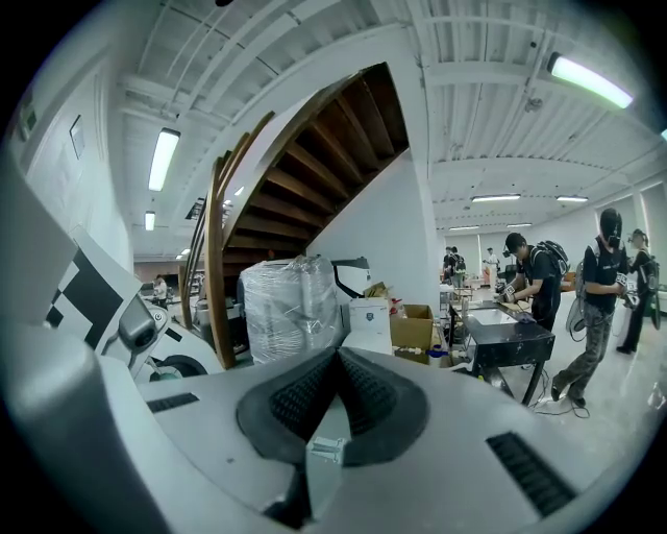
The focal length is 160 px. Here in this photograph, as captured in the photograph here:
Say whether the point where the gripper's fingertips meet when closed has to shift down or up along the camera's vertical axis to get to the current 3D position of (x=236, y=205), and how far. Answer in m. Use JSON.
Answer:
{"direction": "up", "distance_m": 0.681}

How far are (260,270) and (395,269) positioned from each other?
5.382 ft

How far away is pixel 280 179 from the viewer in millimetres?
1321

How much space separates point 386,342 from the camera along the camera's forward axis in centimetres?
112.5

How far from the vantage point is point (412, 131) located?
1351 mm

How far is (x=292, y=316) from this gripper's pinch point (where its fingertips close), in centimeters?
101.4

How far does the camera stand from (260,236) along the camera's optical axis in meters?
1.871

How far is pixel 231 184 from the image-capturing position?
5.032 feet

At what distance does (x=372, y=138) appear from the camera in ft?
4.949

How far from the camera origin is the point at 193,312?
289.5 centimetres

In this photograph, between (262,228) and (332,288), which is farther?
(262,228)

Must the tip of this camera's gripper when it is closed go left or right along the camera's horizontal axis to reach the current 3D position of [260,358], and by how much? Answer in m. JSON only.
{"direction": "left", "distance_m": 0.605}

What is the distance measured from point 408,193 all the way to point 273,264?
189.7cm

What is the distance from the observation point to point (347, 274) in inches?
66.52

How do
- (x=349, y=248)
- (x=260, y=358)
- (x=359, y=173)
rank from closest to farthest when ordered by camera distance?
1. (x=260, y=358)
2. (x=359, y=173)
3. (x=349, y=248)

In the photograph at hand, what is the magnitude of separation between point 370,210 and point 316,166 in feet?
3.190

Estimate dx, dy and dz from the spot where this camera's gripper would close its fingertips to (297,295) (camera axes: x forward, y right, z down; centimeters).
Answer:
(97.9, -25.0, 13.3)

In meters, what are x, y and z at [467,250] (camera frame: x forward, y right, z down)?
(4.967, 5.086, -0.702)

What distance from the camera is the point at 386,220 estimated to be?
6.624 feet

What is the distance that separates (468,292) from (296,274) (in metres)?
3.735

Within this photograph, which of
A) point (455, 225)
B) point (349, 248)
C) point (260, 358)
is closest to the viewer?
point (260, 358)

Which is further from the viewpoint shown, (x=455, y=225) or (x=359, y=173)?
(x=455, y=225)

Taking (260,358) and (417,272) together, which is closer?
(260,358)

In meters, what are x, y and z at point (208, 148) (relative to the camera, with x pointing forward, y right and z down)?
(1.401, -1.596, -1.539)

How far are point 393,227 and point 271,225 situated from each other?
1.558 metres

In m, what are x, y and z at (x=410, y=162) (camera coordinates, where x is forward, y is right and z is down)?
(1.822, 1.052, -1.485)

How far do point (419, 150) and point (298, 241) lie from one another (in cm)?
220.2
